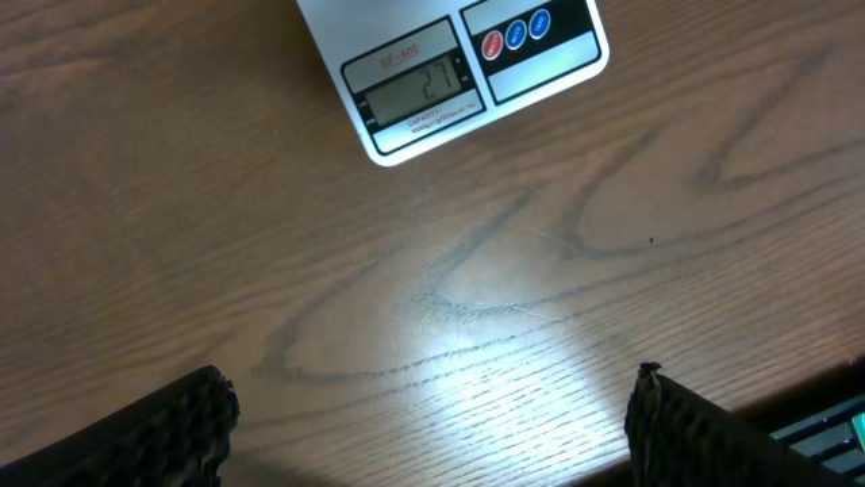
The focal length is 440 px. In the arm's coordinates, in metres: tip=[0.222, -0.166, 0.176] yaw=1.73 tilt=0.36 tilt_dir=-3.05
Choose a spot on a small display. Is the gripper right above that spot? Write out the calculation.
Small display: pixel (427, 83)
Going straight down, the gripper lands at: (426, 270)
Error right in the picture: about -0.001 m
Error up in the picture: about 0.109 m
Picture right, in the arm's axes = (cos(yaw), sin(yaw)) = (cos(1.73), sin(1.73)) = (-0.159, 0.987)
Picture up, in the arm's axes = (-sin(yaw), cos(yaw)) = (-0.987, -0.159)
Move = error right * picture right + error up * picture up = -0.001 * (-0.159, 0.987) + 0.109 * (-0.987, -0.159) = (-0.107, -0.018) m
Target = tip + move = (0.222, -0.166) + (-0.107, -0.018) = (0.115, -0.184) m
Distance to move = sqrt((-0.107)^2 + (-0.018)^2) = 0.109 m
Lined up (within 0.02 m)? 0.109 >= 0.02, so no
